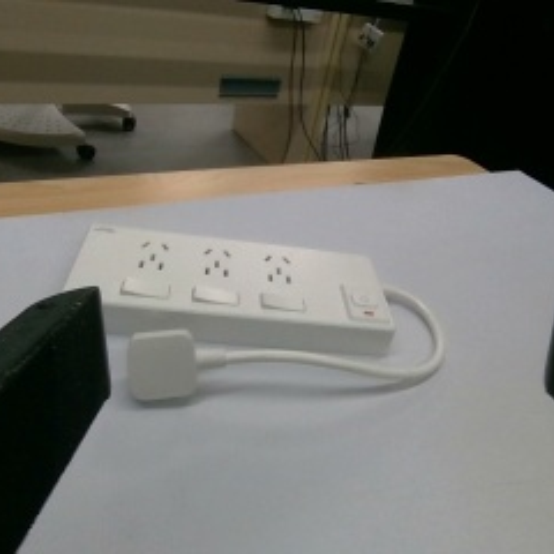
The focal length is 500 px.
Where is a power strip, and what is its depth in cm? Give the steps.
Pixel: (248, 294)
Opposite edges: (69, 274), (387, 312)
Apparent span = √((387 − 69)² + (312 − 274)²) = 320 px
Actual span ≈ 20.9 cm
Depth = focal length × actual span / apparent span = 500 × 20.9 / 320 = 32.7 cm
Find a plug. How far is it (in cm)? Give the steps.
Pixel: (160, 370)
Opposite edges: (128, 365), (197, 365)
Apparent span = 197 − 128 = 69 px
Actual span ≈ 3.6 cm
Depth = focal length × actual span / apparent span = 500 × 3.6 / 69 = 26.1 cm
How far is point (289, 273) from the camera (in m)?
0.358
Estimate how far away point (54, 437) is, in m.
0.078
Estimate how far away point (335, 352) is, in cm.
33.6
